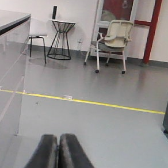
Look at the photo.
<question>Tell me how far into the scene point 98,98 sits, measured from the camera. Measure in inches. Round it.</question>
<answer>Maybe 136 in.</answer>
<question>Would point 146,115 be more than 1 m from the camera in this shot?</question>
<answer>Yes.</answer>
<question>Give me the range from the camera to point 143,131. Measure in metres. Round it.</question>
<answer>2.74 m or so.</answer>
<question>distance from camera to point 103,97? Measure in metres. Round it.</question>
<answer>Around 3.50 m.</answer>
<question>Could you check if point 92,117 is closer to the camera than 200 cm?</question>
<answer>No.</answer>
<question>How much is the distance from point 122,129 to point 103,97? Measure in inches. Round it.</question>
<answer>Looks like 34 in.</answer>
